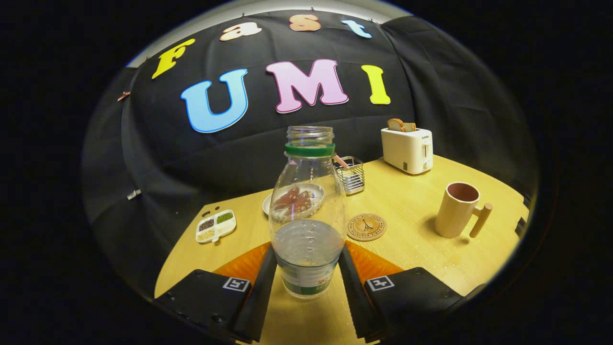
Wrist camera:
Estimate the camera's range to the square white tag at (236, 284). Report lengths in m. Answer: 0.061 m
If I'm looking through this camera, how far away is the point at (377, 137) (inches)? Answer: 30.1 in
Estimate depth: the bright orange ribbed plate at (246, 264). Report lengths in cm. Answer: 9.3 cm
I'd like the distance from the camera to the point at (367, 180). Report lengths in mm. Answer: 549 mm
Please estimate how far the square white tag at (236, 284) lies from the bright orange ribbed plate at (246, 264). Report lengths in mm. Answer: 32 mm
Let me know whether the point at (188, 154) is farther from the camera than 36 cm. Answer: yep
